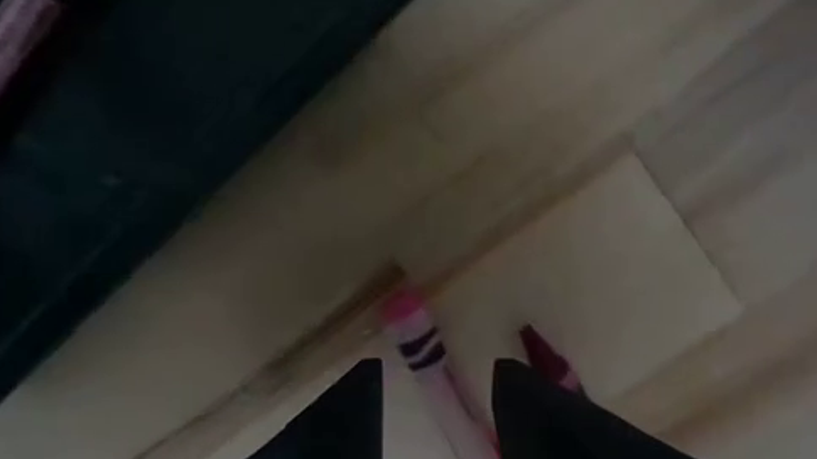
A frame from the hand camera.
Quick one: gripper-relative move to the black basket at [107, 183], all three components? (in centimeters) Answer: Left 7.2 cm / up 3.7 cm / forward 2.0 cm
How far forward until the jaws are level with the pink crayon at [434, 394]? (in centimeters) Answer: Roughly 0.9 cm
